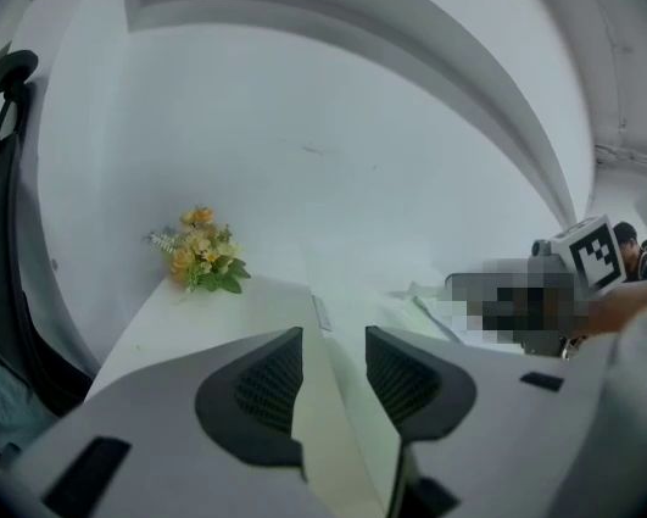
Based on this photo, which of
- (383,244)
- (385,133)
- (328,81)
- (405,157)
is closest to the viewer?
(328,81)

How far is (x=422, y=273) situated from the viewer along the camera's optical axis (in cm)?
57.5

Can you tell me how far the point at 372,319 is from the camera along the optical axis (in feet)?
1.117

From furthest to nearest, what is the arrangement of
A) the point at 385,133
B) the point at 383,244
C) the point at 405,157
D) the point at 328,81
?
the point at 383,244
the point at 405,157
the point at 385,133
the point at 328,81

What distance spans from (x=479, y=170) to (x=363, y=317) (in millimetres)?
727

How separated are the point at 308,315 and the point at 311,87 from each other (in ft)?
1.634

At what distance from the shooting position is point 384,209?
0.512 metres

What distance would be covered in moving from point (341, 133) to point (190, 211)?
0.392 m

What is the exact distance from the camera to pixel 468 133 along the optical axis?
456 mm

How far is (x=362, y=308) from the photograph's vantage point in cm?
36.7

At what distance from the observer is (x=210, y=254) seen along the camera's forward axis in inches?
11.08

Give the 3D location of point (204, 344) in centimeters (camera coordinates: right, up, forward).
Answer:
(-15.6, -11.5, 21.0)

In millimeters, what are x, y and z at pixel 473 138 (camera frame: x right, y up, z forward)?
(550, 431, 469)

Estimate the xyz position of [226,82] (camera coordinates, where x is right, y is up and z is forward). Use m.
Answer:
(-0.224, 0.388, 0.275)

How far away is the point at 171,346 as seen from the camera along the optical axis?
187 mm

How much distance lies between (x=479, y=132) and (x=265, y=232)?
840 millimetres

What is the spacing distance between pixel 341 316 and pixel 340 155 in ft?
1.233

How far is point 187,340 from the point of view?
0.671ft

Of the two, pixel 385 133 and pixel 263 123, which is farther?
pixel 385 133

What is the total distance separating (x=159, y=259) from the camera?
36.3 cm

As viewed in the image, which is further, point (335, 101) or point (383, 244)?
point (383, 244)

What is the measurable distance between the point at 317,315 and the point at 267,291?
0.105 m

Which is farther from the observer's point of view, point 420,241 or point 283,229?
point 420,241
